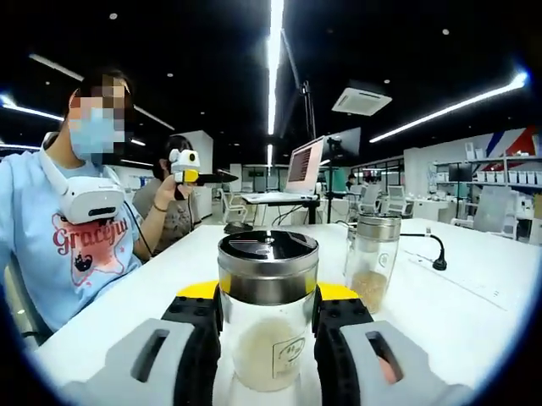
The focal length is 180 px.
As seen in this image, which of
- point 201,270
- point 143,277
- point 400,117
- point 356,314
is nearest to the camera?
point 356,314

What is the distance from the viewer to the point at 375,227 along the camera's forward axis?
16.1 centimetres

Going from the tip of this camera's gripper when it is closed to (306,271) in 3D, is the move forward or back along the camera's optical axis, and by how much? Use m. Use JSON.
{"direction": "back", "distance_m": 0.050}

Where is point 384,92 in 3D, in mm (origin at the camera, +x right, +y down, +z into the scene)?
(2009, -1922, 2194)

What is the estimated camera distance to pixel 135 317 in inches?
5.35

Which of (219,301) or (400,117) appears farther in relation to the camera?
(400,117)

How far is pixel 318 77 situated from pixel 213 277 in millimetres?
2977

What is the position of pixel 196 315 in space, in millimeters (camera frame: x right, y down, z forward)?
(-33, 52, 64)

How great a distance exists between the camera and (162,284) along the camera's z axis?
229 millimetres

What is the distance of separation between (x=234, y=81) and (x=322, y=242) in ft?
9.847

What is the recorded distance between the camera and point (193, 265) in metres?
0.323

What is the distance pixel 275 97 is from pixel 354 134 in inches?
66.51

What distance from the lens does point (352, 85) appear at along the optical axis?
2.180 m

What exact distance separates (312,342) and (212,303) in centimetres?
12.9

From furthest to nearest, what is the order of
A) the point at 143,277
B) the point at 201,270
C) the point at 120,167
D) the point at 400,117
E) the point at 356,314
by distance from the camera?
1. the point at 120,167
2. the point at 400,117
3. the point at 201,270
4. the point at 143,277
5. the point at 356,314

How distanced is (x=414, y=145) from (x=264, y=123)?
4382mm

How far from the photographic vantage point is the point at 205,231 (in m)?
0.601

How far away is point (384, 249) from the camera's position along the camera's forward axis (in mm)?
158

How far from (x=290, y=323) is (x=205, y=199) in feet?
17.113

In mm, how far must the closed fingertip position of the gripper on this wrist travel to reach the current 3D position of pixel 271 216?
921

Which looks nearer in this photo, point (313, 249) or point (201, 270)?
point (313, 249)

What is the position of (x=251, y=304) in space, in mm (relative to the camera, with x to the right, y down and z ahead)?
(-8, 47, 72)

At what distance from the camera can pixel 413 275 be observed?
230mm

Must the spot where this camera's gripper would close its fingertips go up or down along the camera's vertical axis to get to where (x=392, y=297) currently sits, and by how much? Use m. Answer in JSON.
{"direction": "down", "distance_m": 0.084}

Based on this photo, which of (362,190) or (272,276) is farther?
(362,190)

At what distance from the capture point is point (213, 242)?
1.586 ft

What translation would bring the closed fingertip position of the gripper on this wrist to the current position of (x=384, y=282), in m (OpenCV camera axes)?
(0.123, 0.038, 0.033)
